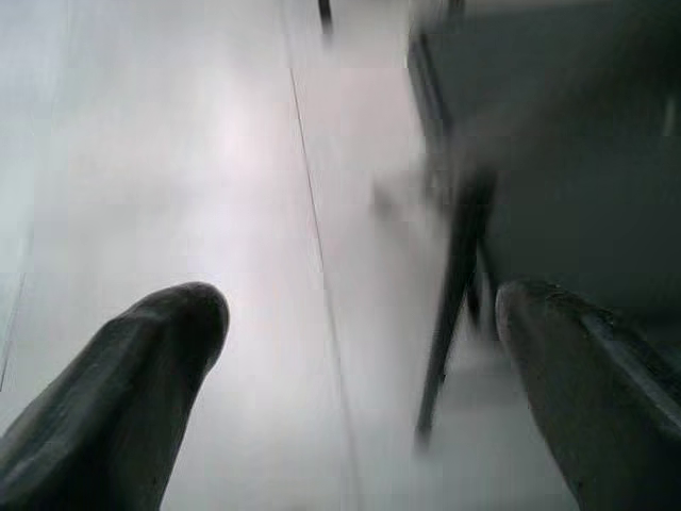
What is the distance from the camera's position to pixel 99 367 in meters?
0.064

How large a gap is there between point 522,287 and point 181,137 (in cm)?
92.5

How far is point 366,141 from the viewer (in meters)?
0.860

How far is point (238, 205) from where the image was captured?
839mm

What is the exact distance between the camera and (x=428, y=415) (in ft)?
2.097

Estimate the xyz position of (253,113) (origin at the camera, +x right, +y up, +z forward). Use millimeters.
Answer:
(-182, 288, 911)

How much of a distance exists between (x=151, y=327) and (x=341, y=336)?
0.671 m

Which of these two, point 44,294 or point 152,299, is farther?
point 44,294

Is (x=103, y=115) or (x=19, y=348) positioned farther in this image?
(x=103, y=115)

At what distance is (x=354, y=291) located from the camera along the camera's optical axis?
2.507 feet

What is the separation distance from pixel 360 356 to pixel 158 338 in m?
0.663

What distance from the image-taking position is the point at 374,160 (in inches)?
33.27

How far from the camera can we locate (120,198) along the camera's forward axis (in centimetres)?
86.3

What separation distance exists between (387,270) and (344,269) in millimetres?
78

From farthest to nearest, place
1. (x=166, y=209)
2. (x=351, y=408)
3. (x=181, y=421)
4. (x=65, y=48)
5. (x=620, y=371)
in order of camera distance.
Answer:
1. (x=65, y=48)
2. (x=166, y=209)
3. (x=351, y=408)
4. (x=181, y=421)
5. (x=620, y=371)

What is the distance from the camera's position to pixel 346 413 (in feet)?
2.207

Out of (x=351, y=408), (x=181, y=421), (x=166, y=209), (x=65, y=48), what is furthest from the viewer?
(x=65, y=48)

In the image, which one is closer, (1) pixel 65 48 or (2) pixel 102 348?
(2) pixel 102 348

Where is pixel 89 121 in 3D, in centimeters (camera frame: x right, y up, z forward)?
(-55.1, 28.2, 94.8)

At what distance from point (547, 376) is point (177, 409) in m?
0.071

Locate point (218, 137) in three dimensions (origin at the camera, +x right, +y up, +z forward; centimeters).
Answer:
(-25.3, 23.3, 89.8)

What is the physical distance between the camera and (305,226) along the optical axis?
816mm

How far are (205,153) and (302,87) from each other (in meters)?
0.248
